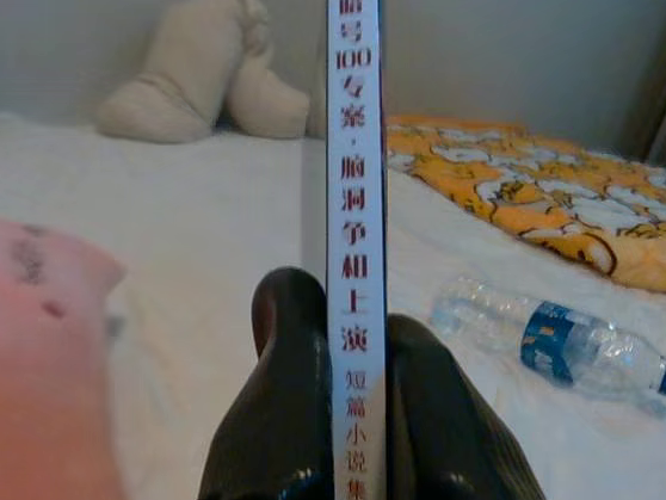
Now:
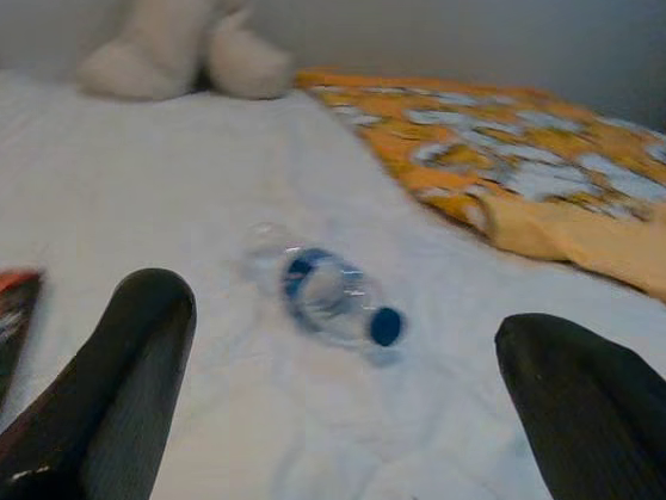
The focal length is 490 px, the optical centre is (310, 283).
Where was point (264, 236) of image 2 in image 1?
[432, 288]
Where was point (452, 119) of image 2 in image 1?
[478, 156]
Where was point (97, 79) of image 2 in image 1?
[126, 120]
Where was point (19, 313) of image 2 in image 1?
hidden
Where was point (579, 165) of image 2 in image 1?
[615, 197]
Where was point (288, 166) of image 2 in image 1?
hidden
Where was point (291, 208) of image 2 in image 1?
[424, 255]
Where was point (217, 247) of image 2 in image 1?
[403, 303]
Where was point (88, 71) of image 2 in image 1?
[115, 112]
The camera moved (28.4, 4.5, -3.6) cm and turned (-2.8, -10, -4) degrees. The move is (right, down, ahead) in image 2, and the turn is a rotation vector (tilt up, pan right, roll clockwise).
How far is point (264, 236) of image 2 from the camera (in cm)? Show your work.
Same point in image 1: (432, 288)
Lens distortion: small
Without the rotation = (432, 288) rotated by (2.8, 10, 4) degrees = (528, 276)
Parallax in x = 528 − 264 = 264 px
Pixels from centre = 528 − 310 = 218 px
Depth = (focal length × move right − pixels from centre × move ahead) ÷ parallax = (490 × 28.4 − 218 × (-3.6)) ÷ 264 = (13916 − (-784.8)) ÷ 264 = 14700.8 ÷ 264 = 55.7 cm
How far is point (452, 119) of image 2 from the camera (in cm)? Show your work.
Same point in image 1: (478, 156)
Lens distortion: small
Without the rotation = (478, 156) rotated by (2.8, 10, 4) degrees = (595, 135)
Parallax in x = 595 − 452 = 143 px
Pixels from centre = 595 − 310 = 285 px
Depth = (focal length × move right − pixels from centre × move ahead) ÷ parallax = (490 × 28.4 − 285 × (-3.6)) ÷ 143 = (13916 − (-1026)) ÷ 143 = 14942 ÷ 143 = 104.5 cm
